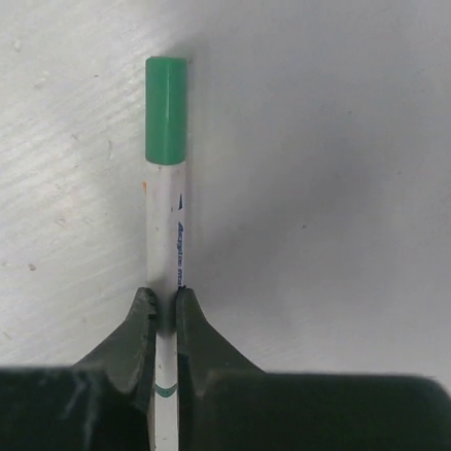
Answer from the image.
(1) From this vantage point, how far off is the dark green cap?
A) 11.5cm
B) 8.0cm
Solution: A
(2) What's your best estimate of how long the dark green cap is?
A) 3.0cm
B) 1.4cm
Solution: A
(3) How much is the width of the dark green cap?
Solution: 1.2cm
